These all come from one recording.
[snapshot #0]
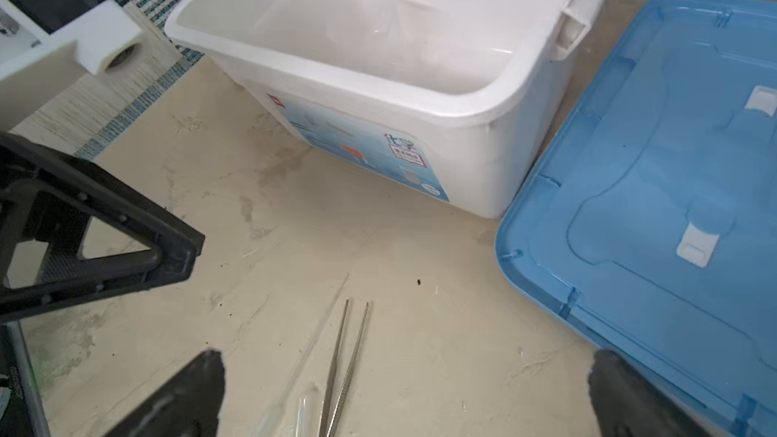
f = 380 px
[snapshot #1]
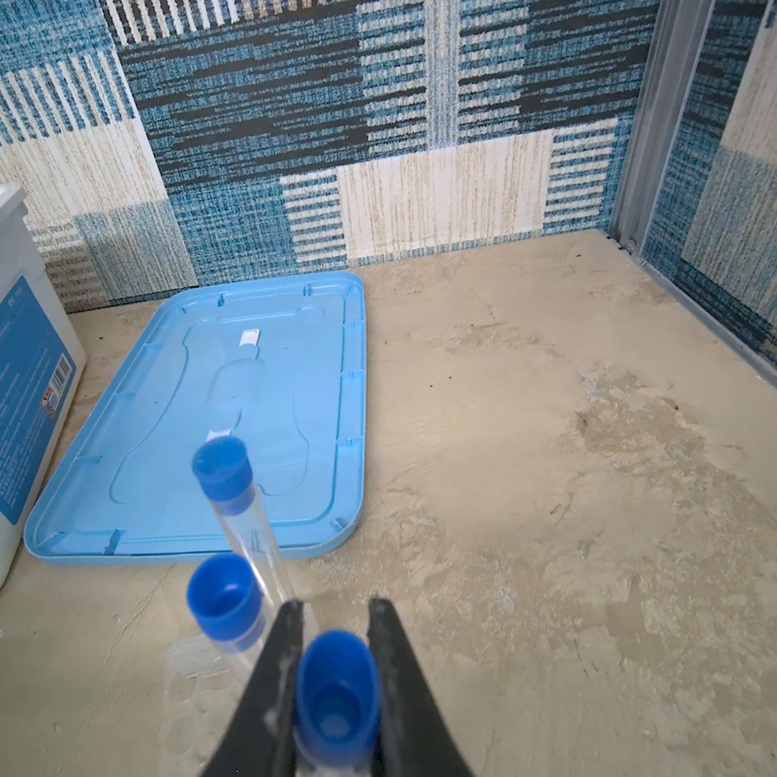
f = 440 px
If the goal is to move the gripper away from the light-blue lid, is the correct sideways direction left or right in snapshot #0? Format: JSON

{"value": "left"}

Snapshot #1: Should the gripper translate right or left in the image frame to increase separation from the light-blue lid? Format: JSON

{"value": "right"}

